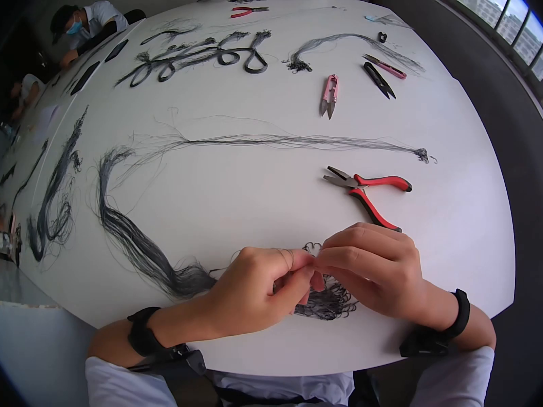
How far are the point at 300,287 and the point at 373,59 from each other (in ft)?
1.49

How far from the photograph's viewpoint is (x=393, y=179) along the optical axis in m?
0.23

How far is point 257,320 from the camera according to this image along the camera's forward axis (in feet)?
0.45

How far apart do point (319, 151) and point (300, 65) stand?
192 millimetres

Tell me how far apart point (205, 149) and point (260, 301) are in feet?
0.70

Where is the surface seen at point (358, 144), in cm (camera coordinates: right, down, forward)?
(12.1, -8.2, 26.5)

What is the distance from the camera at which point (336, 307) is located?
0.671 feet

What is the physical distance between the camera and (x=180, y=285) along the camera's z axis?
21.8 cm

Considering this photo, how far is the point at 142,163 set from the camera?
10.76 inches

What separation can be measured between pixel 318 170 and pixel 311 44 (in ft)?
1.04

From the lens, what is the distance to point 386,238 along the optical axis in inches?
5.37

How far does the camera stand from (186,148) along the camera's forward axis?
0.905 ft

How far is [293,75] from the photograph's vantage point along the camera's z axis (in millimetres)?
310

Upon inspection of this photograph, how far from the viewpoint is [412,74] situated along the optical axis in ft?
1.04

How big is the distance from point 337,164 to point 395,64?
13.06 inches

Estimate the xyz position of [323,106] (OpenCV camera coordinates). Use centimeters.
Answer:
(7.9, -14.8, 28.7)

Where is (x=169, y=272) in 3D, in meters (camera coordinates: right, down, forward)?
(-0.127, 0.084, 0.227)
